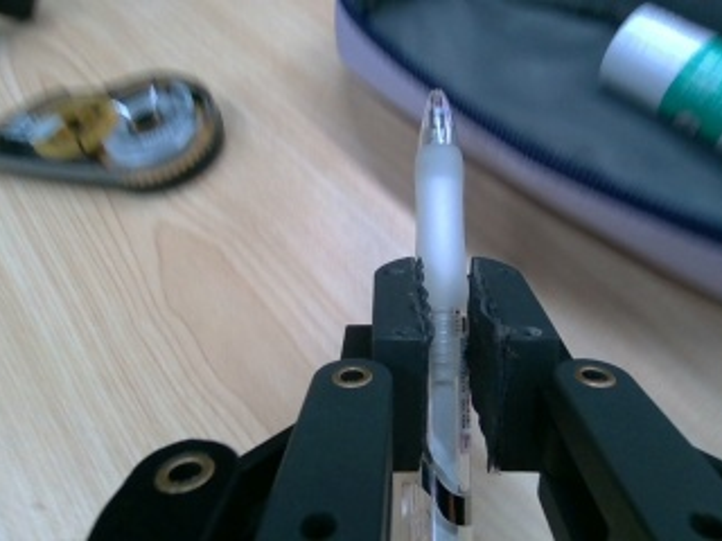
### Find the blurred dispenser and give the pixel.
(107, 127)

### How far away from the viewer does pixel (386, 109) sit?
Pixel (386, 109) sits about 7.5 inches away.

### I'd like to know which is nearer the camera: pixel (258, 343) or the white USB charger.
I don't see any white USB charger in this image.

